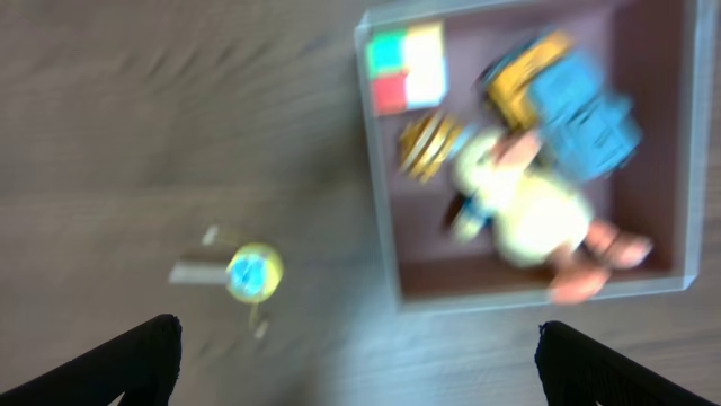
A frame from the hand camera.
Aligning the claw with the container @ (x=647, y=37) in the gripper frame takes 188 millimeters right and 66 millimeters up.
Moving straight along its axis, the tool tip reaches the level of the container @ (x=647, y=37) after 192 millimeters.
